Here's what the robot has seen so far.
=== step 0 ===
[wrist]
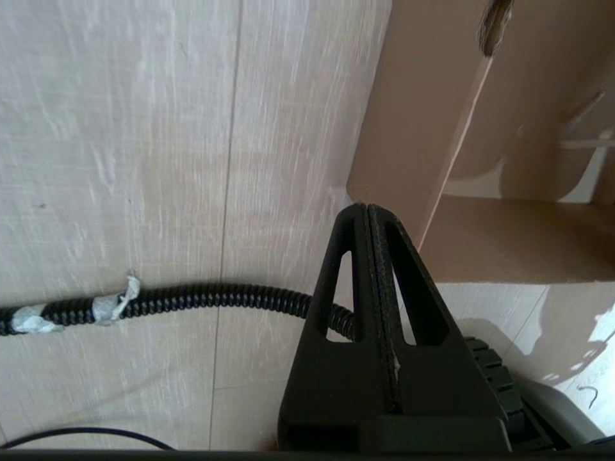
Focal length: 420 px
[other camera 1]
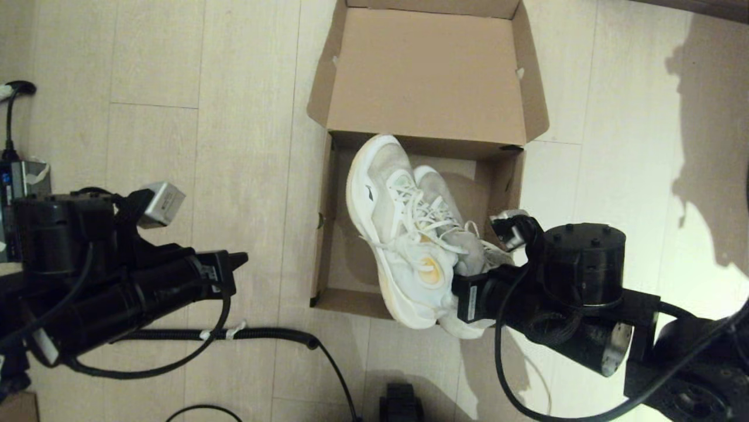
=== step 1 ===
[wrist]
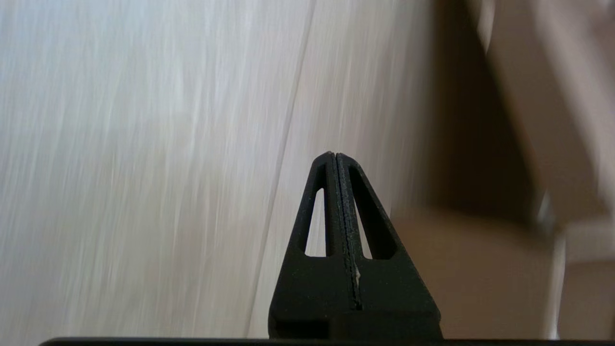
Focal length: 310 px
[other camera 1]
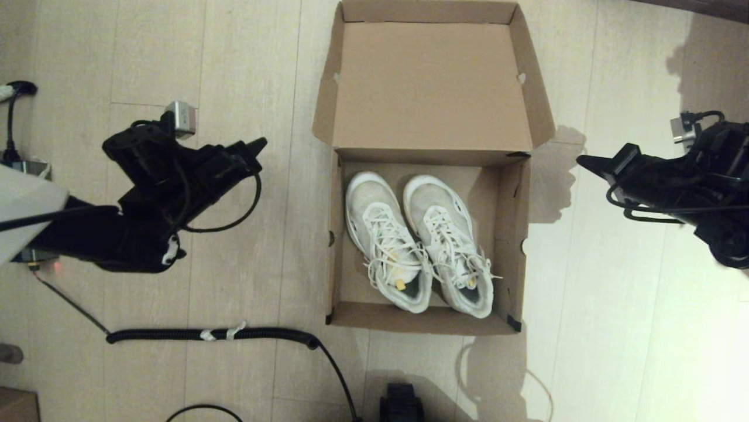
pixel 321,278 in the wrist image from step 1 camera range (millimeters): 77
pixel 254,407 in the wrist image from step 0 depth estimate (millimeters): 480
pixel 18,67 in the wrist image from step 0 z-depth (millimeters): 251
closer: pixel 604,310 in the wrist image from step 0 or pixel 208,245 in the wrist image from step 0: pixel 208,245 in the wrist image from step 0
